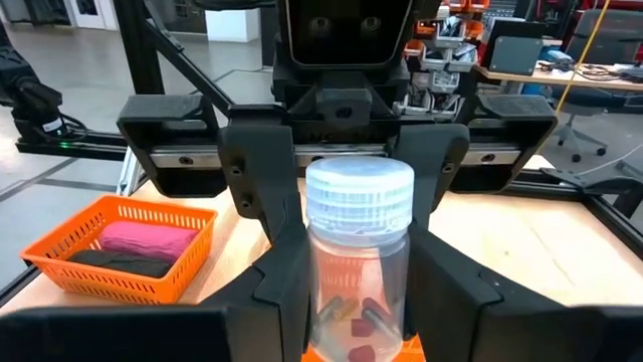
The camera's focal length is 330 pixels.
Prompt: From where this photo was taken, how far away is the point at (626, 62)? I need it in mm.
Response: about 2431 mm

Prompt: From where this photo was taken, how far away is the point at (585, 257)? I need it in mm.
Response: about 412 mm

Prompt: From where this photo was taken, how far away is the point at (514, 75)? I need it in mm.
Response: about 1791 mm

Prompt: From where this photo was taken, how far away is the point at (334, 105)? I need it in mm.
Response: about 135 mm

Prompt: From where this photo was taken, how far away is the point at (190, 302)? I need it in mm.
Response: about 331 mm

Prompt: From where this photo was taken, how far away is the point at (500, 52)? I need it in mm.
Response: about 1783 mm

